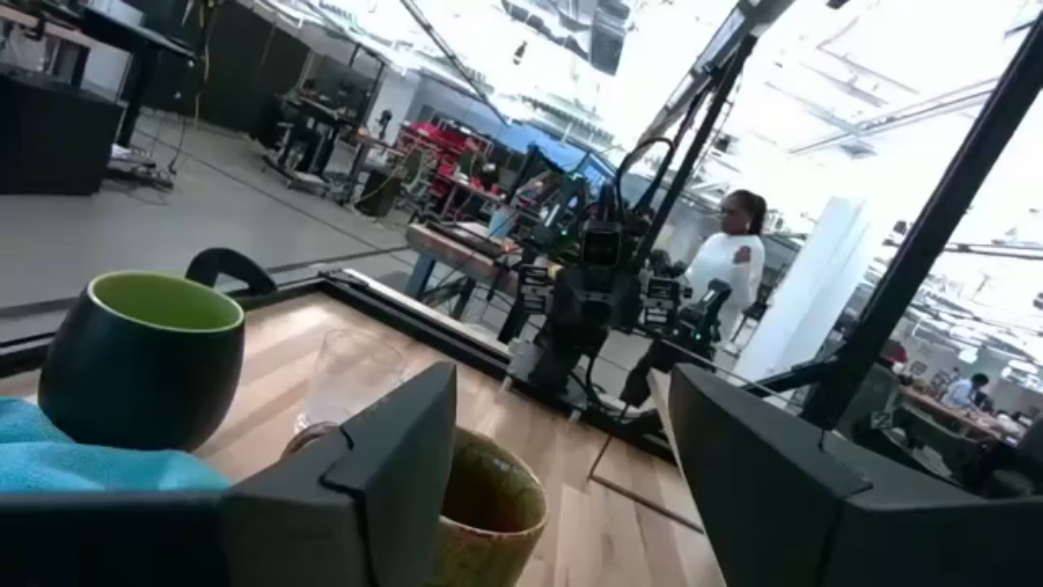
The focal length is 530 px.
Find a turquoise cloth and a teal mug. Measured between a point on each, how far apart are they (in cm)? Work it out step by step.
Turquoise cloth: pixel (49, 463), depth ~ 27.1 cm
Teal mug: pixel (139, 375), depth ~ 29.5 cm
Gap across the image ~ 5.1 cm
Depth gap = 29.5 - 27.1 = 2.4 cm
Total distance = sqrt(gap across the image**2 + depth gap**2) = sqrt(5.1**2 + 2.4**2) = 5.6 cm
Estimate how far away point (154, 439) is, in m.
0.310
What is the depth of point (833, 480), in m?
0.061
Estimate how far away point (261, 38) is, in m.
5.083
